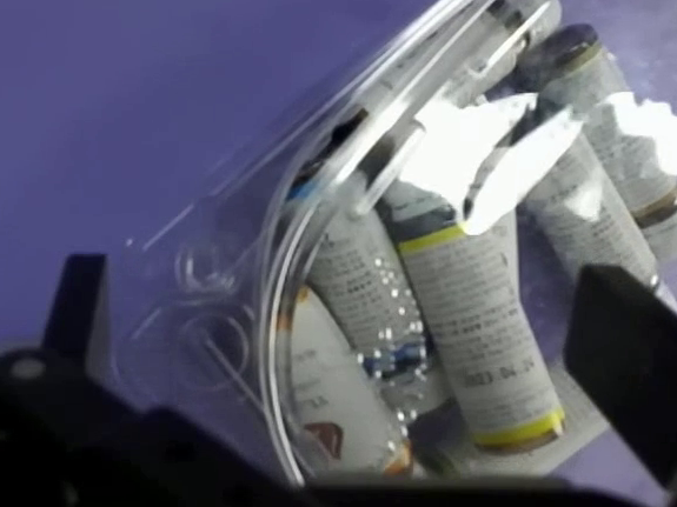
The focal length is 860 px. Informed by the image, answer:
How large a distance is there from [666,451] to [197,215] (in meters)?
0.131

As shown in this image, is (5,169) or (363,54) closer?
(5,169)

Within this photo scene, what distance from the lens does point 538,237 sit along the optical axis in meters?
0.279

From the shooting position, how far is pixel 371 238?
23.2 centimetres

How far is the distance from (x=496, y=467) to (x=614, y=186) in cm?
9.2

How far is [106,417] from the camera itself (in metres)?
0.098

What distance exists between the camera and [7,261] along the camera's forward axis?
20.8cm

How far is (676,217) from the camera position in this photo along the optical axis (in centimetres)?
29.0

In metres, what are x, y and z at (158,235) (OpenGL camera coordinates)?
(-0.048, 0.005, -0.228)

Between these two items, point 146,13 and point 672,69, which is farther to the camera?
point 672,69

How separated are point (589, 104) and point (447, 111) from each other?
5.0cm

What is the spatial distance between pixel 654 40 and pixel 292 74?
5.42 inches

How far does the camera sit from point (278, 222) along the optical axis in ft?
0.740

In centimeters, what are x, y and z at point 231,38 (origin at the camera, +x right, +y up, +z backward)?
(-2.9, 6.0, -23.4)

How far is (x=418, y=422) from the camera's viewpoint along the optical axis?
9.71 inches

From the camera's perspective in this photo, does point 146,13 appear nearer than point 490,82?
Yes

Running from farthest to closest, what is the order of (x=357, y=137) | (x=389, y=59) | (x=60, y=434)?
1. (x=389, y=59)
2. (x=357, y=137)
3. (x=60, y=434)

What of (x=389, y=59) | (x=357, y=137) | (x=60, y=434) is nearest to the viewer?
(x=60, y=434)

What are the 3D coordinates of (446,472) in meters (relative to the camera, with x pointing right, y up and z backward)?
(0.028, -0.059, -0.250)

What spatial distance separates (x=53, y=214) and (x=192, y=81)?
0.052 m

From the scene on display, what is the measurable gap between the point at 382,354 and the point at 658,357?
0.338 feet

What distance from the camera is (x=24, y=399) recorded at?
0.343 ft

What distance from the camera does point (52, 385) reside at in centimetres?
10.8
